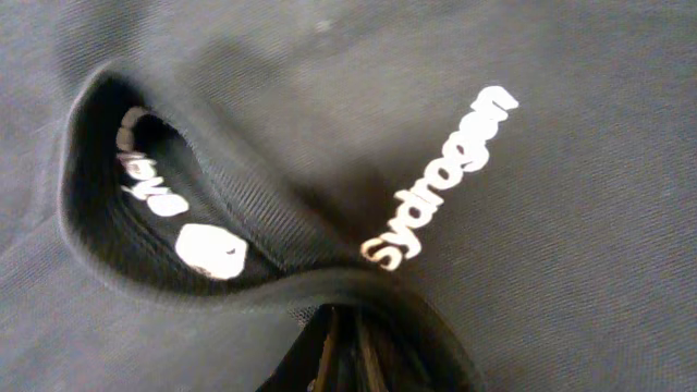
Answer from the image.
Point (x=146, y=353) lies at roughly 0.104 m from the camera.
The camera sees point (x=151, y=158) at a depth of 0.112 m.
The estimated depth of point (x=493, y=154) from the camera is 0.103 m.
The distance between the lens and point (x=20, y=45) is 0.122 m.
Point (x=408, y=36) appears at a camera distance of 0.111 m.
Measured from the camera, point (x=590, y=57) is 0.102 m away.
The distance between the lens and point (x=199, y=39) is 0.116 m.
